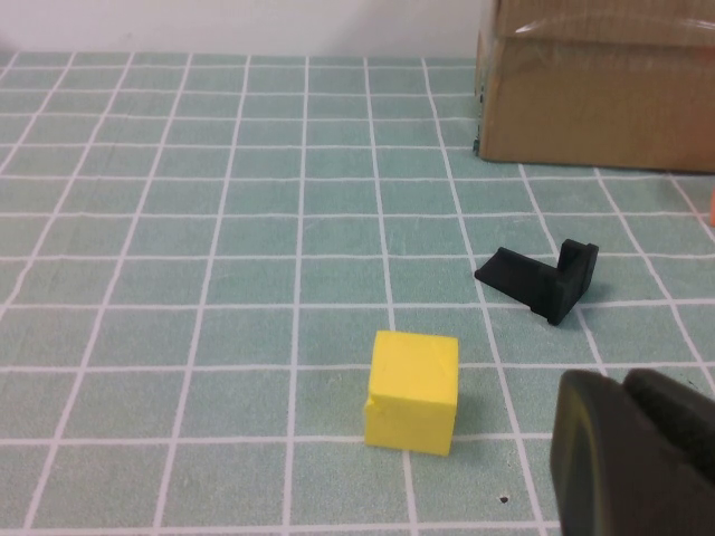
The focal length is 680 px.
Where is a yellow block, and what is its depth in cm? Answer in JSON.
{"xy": [412, 391], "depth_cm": 26.0}
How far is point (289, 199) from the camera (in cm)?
41.8
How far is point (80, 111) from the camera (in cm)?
50.0
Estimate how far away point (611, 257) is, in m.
0.378
